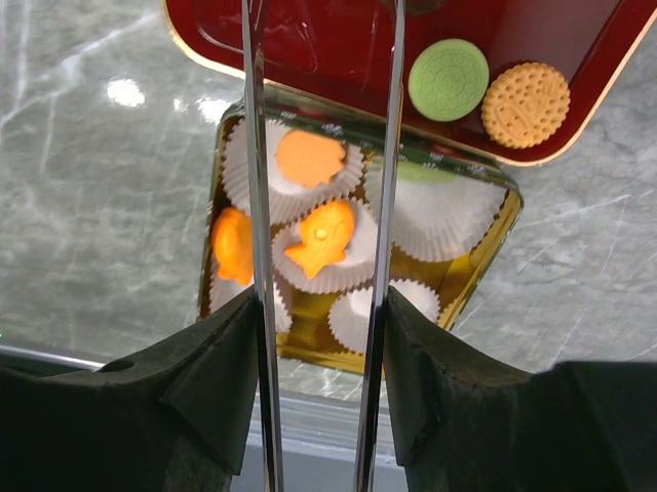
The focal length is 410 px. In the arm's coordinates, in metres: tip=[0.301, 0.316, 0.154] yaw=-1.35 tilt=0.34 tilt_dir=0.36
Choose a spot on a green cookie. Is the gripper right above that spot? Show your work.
Green cookie: pixel (449, 79)
Where the gripper would land: (339, 176)
Error right in the picture ≈ 0.062 m
Error up in the picture ≈ 0.055 m
Picture right, in the arm's axes = (cos(yaw), sin(yaw)) = (cos(-1.35), sin(-1.35)) = (0.219, -0.976)
Picture up, in the arm's axes = (-sin(yaw), cos(yaw)) = (0.976, 0.219)
Move = error right × picture right + error up × picture up = 0.062 × (0.219, -0.976) + 0.055 × (0.976, 0.219) = (0.067, -0.048) m
Goal = tip + move = (0.301, 0.316) + (0.067, -0.048) = (0.368, 0.268) m
Distance to move = √(0.067² + (-0.048)²) = 0.082 m
Lined up (within 0.02 m)? 0.082 ≥ 0.02, so no
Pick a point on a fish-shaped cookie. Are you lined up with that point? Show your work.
Fish-shaped cookie: pixel (322, 238)
Where the gripper would land: (339, 176)
Error right in the picture ≈ -0.012 m
Error up in the picture ≈ -0.043 m
Picture right, in the arm's axes = (cos(yaw), sin(yaw)) = (cos(-1.35), sin(-1.35)) = (0.219, -0.976)
Picture up, in the arm's axes = (-sin(yaw), cos(yaw)) = (0.976, 0.219)
Move = error right × picture right + error up × picture up = -0.012 × (0.219, -0.976) + (-0.043) × (0.976, 0.219) = (-0.045, 0.002) m
Goal = tip + move = (0.301, 0.316) + (-0.045, 0.002) = (0.256, 0.318) m
Distance to move = √((-0.045)² + 0.002²) = 0.045 m
Lined up (within 0.02 m)? 0.045 ≥ 0.02, so no
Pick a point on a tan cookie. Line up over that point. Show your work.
Tan cookie: pixel (525, 105)
Where the gripper would land: (339, 176)
Error right in the picture ≈ 0.106 m
Error up in the picture ≈ 0.042 m
Picture right, in the arm's axes = (cos(yaw), sin(yaw)) = (cos(-1.35), sin(-1.35)) = (0.219, -0.976)
Picture up, in the arm's axes = (-sin(yaw), cos(yaw)) = (0.976, 0.219)
Move = error right × picture right + error up × picture up = 0.106 × (0.219, -0.976) + 0.042 × (0.976, 0.219) = (0.064, -0.094) m
Goal = tip + move = (0.301, 0.316) + (0.064, -0.094) = (0.365, 0.222) m
Distance to move = √(0.064² + (-0.094)²) = 0.114 m
Lined up to begin with (within 0.02 m)? 0.114 ≥ 0.02, so no
